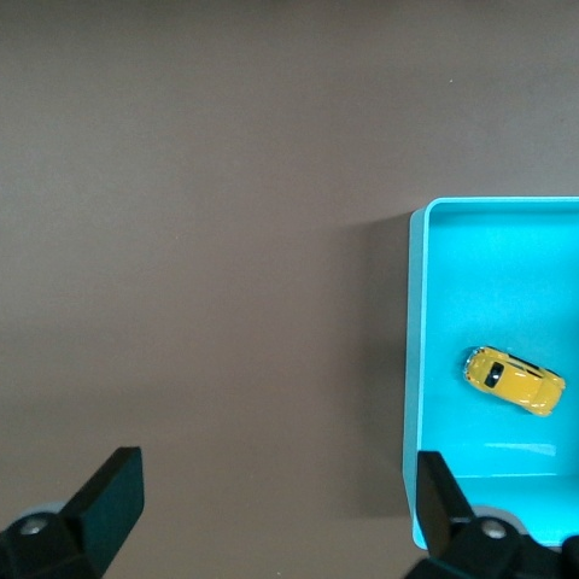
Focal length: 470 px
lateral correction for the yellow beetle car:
right
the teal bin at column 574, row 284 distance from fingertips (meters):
0.442
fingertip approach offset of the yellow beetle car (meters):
0.307
